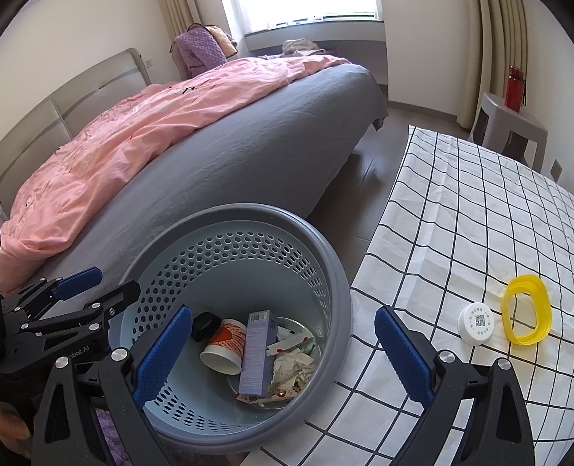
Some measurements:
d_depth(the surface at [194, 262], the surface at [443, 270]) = 12.1 cm.
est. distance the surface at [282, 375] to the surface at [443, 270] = 27.6 cm.
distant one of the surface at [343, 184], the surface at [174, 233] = The surface at [343, 184].
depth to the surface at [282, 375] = 31.6 cm.
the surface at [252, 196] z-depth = 42.0 cm.
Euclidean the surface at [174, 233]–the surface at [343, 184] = 90.4 cm.
